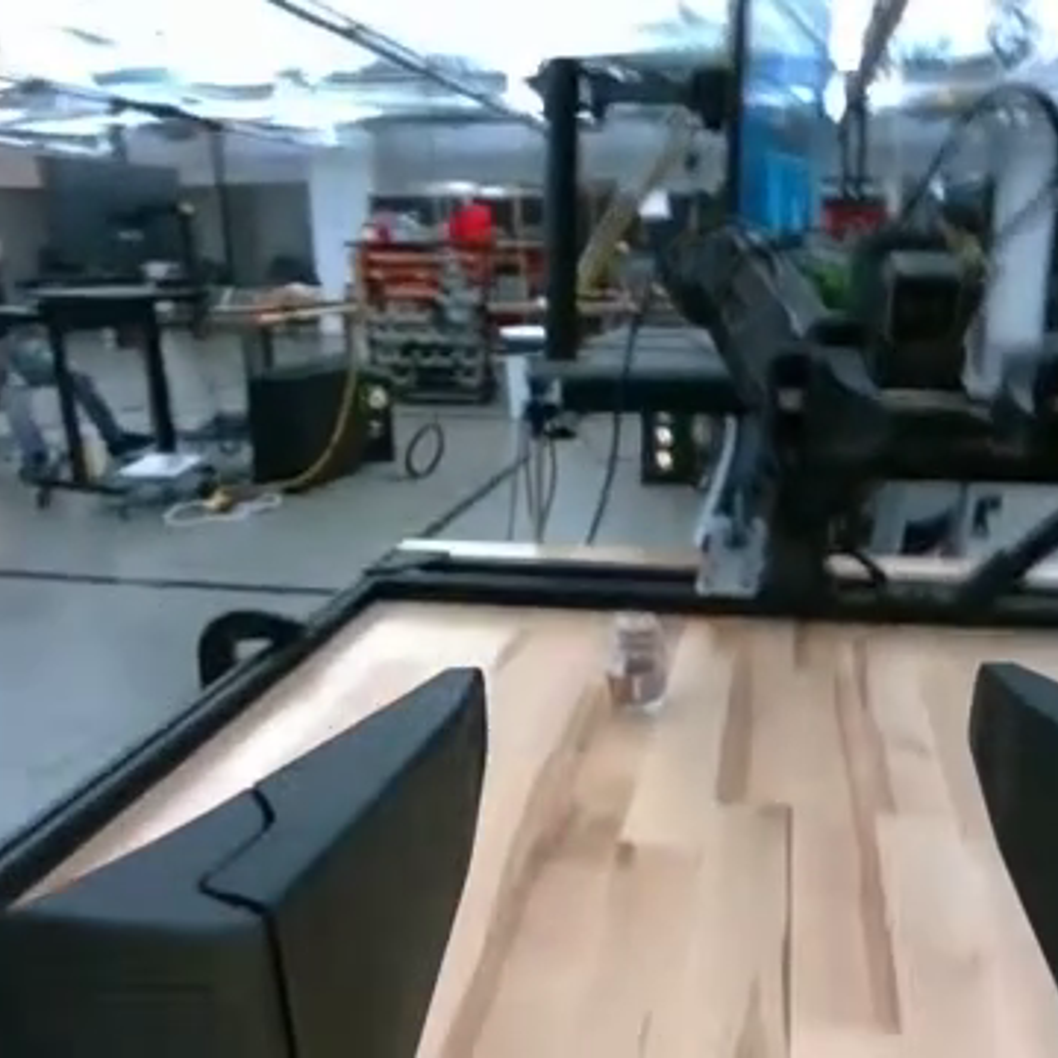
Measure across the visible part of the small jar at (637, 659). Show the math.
True size ≈ 6.3 cm
Opposite edges: (637, 615), (637, 709)
Apparent size = 709 − 615 = 94 px
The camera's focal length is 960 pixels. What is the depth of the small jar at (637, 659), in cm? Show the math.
Depth = focal length × true size / apparent size = 960 × 6.3 / 94 = 64.3 cm
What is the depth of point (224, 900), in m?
0.058
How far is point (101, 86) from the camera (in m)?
5.034
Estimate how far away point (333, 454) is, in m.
4.829
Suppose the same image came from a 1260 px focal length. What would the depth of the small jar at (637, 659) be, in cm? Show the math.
Depth = focal length × true size / apparent size = 1260 × 6.3 / 94 = 84.4 cm
